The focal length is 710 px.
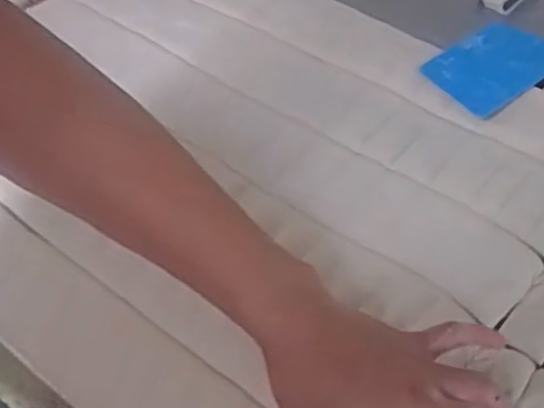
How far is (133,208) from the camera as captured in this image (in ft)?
1.288

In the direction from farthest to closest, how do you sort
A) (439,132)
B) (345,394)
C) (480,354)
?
(439,132) > (480,354) > (345,394)

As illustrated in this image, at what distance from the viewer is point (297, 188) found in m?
0.571

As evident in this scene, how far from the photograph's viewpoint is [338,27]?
2.268 feet

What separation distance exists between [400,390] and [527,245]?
165mm

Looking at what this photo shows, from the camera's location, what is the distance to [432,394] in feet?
1.278

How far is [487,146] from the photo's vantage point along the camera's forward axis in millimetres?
553

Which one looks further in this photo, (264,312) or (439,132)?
(439,132)

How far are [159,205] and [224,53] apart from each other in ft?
1.124

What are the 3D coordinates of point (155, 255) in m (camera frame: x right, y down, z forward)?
(-0.060, 0.027, 0.404)

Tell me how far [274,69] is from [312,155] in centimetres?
11.9

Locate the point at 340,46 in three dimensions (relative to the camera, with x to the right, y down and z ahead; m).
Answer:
(0.066, -0.150, 0.672)

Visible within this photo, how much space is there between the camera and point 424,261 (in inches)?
19.91

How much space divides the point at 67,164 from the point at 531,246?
0.307 meters

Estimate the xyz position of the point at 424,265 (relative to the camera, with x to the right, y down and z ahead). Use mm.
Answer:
(110, 45, 503)

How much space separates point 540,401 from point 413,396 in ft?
0.315

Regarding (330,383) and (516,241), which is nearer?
(330,383)

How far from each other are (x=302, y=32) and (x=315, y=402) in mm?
415

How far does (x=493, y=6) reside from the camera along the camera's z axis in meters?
0.664

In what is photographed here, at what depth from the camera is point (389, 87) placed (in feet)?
2.038

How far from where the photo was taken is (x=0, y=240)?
2.051 feet

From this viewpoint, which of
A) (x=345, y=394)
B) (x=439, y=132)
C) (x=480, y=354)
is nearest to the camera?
(x=345, y=394)

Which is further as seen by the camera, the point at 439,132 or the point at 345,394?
the point at 439,132
